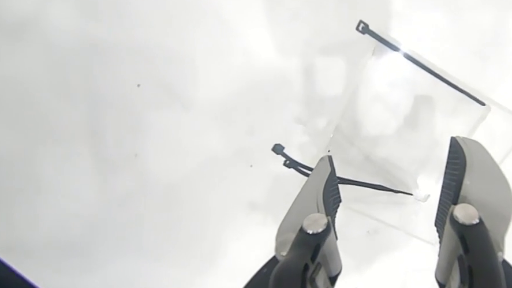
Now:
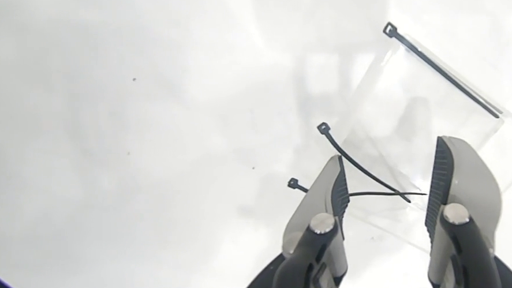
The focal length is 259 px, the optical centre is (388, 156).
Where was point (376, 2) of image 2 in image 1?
[359, 4]
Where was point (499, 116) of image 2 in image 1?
[485, 103]
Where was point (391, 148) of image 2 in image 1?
[381, 144]
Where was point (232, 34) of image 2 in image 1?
[226, 40]
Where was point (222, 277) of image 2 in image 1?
[226, 274]
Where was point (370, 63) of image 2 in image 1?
[357, 62]
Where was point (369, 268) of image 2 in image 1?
[367, 263]
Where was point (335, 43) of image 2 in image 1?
[322, 44]
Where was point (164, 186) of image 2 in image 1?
[169, 186]
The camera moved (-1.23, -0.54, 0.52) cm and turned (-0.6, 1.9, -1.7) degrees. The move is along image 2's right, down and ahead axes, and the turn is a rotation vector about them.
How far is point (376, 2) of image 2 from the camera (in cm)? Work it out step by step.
Match in image 1: (359, 4)
Lens distortion: small
Corrected for the turn = (359, 4) rotated by (0.6, -1.9, 1.7) degrees = (355, -1)
Shift in x = 355 - 376 = -21 px
Pixels from centre = 355 - 388 = -33 px
Depth = (focal length * move right - pixels from centre * move ahead) / shift = (259 * (-1.23) - (-33) * 0.52) / (-21) = (-318.57 - (-17.16)) / (-21) = -301.41 / (-21) = 14.4 cm
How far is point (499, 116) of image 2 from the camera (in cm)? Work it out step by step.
Match in image 1: (485, 103)
Lens distortion: small
Corrected for the turn = (485, 103) rotated by (0.6, -1.9, 1.7) degrees = (477, 104)
Shift in x = 477 - 499 = -22 px
Pixels from centre = 477 - 388 = 89 px
Depth = (focal length * move right - pixels from centre * move ahead) / shift = (259 * (-1.23) - 89 * 0.52) / (-22) = (-318.57 - 46.28) / (-22) = -364.85 / (-22) = 16.6 cm
